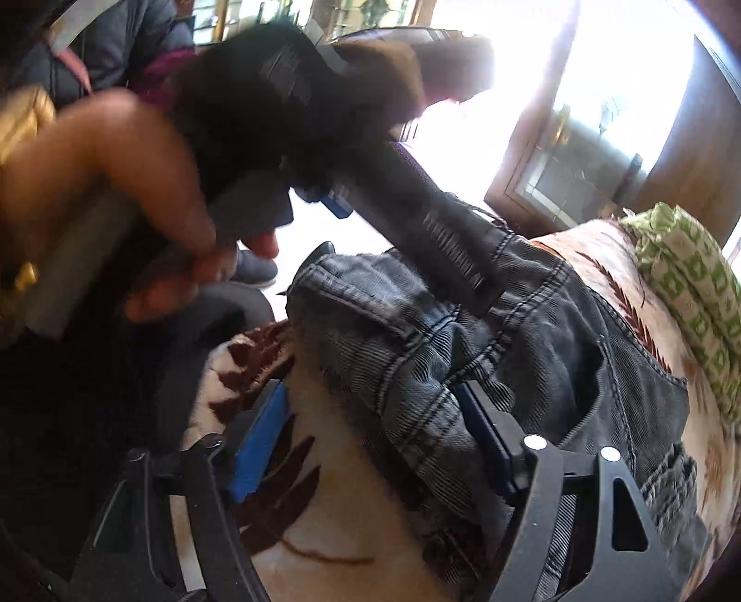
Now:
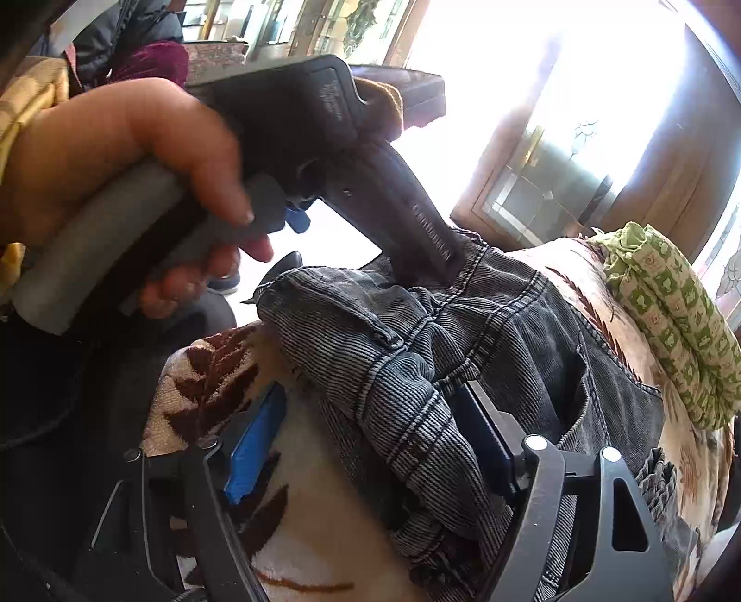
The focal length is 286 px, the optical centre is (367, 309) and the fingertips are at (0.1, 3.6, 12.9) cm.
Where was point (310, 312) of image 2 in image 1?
[330, 313]
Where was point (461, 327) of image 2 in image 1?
[480, 324]
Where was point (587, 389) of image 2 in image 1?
[602, 383]
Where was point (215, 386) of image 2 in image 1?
[254, 377]
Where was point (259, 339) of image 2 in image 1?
[294, 333]
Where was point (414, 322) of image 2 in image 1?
[435, 316]
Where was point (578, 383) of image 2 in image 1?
[593, 377]
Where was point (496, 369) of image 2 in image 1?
[511, 364]
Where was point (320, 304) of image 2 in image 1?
[337, 306]
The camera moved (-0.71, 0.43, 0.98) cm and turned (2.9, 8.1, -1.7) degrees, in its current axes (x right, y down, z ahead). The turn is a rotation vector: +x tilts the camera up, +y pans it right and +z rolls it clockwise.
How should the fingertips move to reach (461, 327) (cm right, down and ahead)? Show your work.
Same point in image 1: (480, 324)
Lens distortion: too large to triangulate
Depth by eye ~ 12.3 cm
Right of the camera ~ 4.2 cm
Down from the camera ~ 0.8 cm
Offset = (right, down, depth) - fingertips = (4.2, 0.8, 12.3) - (0.1, 3.6, 12.9) = (4.1, -2.8, -0.6) cm
If I closed now, would that point be between the fingertips? no
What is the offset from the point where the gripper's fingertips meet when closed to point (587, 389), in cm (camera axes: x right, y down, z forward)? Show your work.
Same point in image 1: (602, 383)
Lens distortion: too large to triangulate
Depth by eye ~ 11.8 cm
Right of the camera ~ 12.1 cm
Down from the camera ~ 4.4 cm
Offset = (right, down, depth) - fingertips = (12.1, 4.4, 11.8) - (0.1, 3.6, 12.9) = (12.0, 0.8, -1.1) cm
If I closed now, would that point be between the fingertips? no
